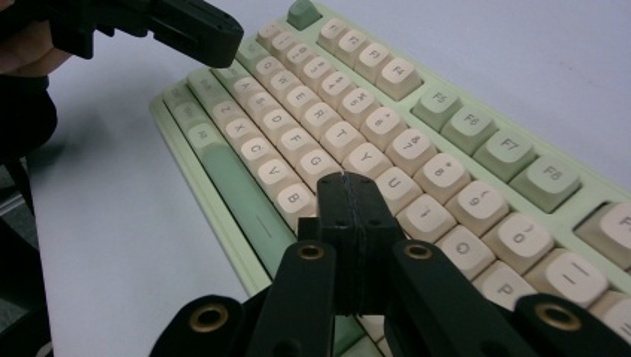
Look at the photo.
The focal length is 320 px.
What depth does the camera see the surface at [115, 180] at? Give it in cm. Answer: It's about 21.0 centimetres away.
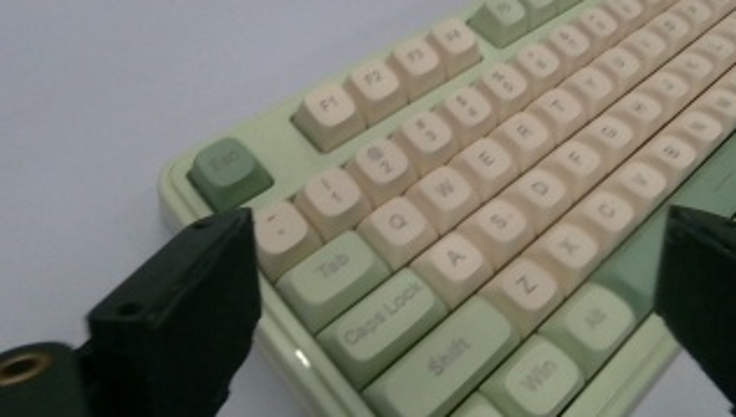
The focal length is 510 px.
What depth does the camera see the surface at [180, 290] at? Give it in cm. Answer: It's about 7.1 centimetres away.
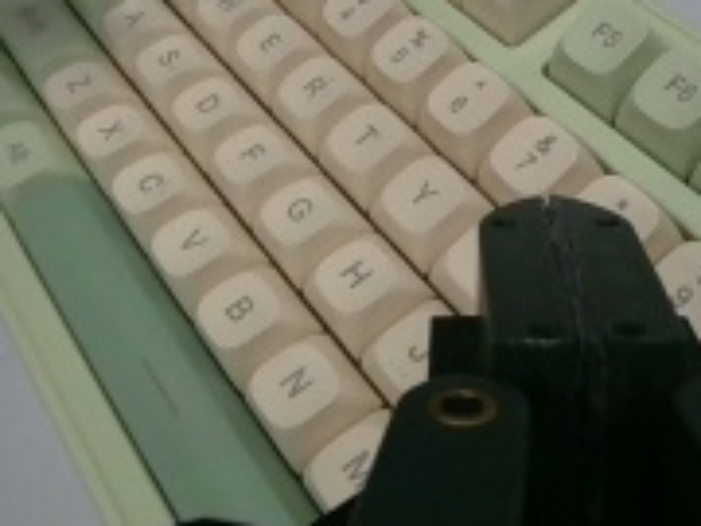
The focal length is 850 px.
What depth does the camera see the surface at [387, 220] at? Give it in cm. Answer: It's about 15.6 centimetres away.
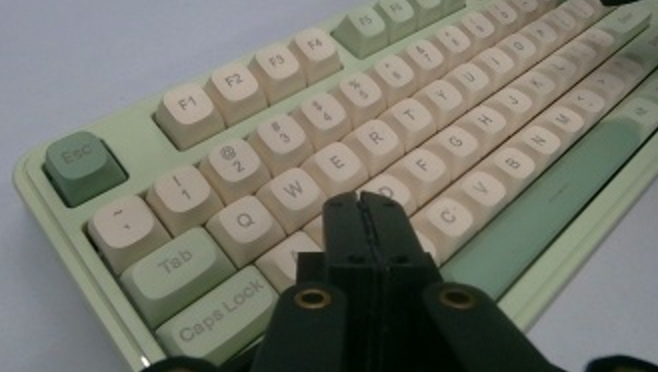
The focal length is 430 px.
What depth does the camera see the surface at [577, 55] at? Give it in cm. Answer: It's about 20.5 centimetres away.
